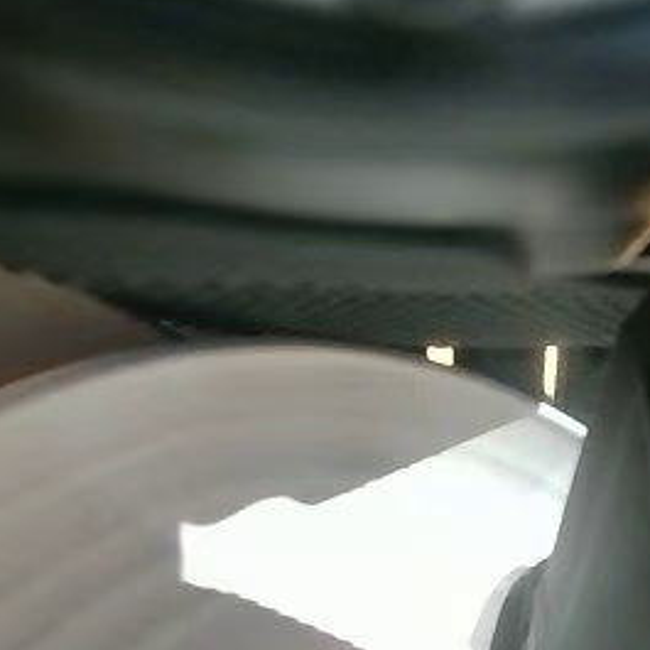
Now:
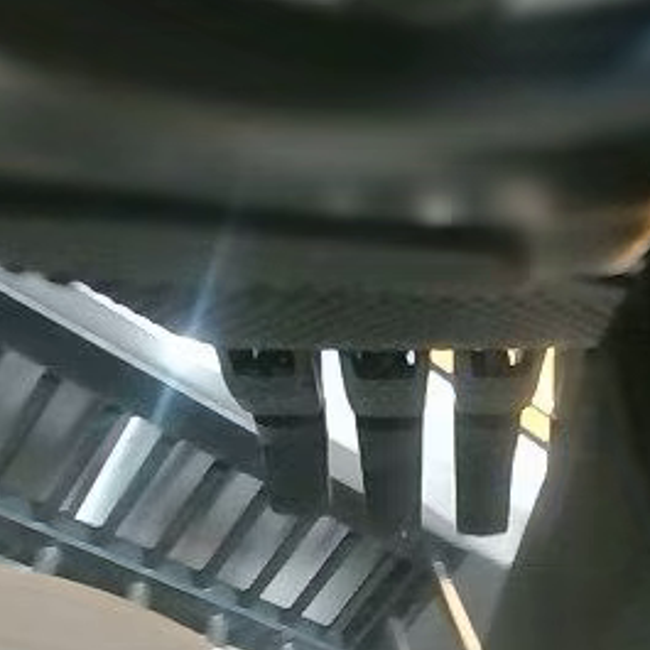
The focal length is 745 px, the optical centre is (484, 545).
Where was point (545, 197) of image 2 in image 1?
on the gripper
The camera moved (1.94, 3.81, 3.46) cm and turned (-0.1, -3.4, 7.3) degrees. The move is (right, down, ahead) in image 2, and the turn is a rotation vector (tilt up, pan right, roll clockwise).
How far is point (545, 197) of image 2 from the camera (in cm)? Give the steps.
Same point in image 1: it moves with the camera, so can't triangulate
Estimated depth ≈ 5.4 cm
